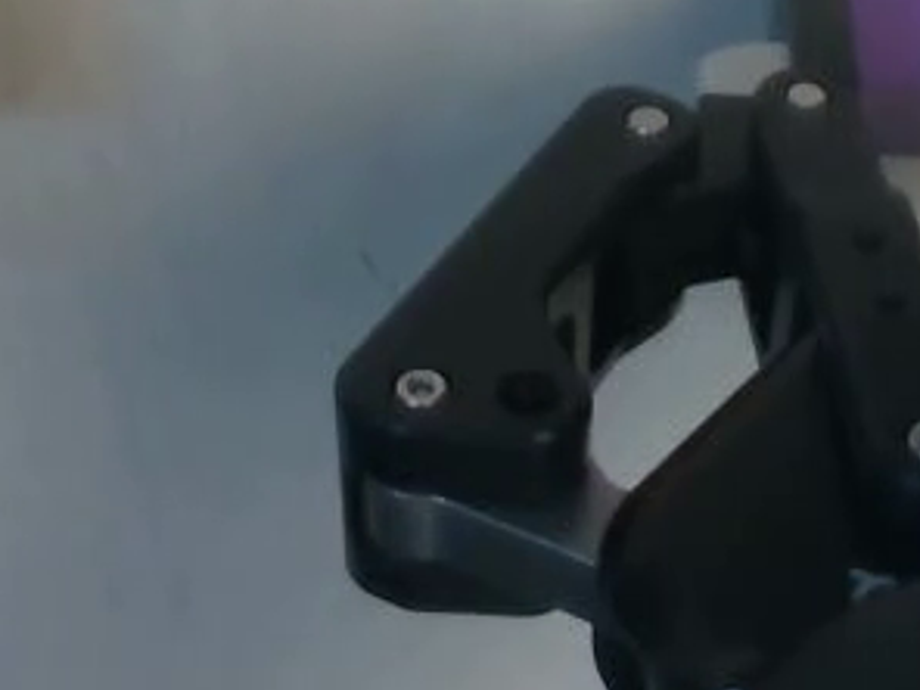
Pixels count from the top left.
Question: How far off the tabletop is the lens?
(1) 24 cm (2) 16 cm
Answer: 1

